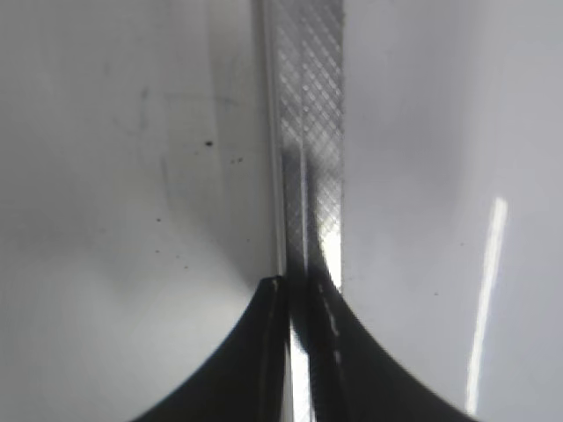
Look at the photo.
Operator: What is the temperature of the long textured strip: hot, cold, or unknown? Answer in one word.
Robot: Unknown
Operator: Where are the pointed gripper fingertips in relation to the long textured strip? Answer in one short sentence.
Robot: The gripper fingertips are over the lower part of the strip.
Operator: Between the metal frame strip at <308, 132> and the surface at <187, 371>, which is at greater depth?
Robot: the surface at <187, 371>
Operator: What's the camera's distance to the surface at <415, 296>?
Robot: roughly 0.129 meters
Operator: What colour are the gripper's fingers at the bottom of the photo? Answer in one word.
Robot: Black
